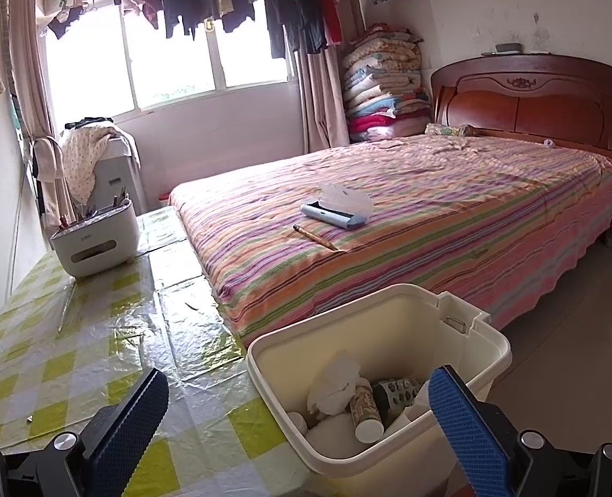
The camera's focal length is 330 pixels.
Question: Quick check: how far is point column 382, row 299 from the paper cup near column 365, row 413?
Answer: About 13.2cm.

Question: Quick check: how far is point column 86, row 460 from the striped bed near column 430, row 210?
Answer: About 66.1cm.

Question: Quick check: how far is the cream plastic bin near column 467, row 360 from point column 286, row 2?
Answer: About 274.1cm.

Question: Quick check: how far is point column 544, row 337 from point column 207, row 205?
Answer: About 114.6cm.

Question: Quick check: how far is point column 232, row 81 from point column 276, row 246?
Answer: About 270.6cm.

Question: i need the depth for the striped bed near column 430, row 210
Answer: Roughly 62.7cm from the viewpoint.

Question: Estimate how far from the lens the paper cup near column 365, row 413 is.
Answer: Approximately 29.3cm.

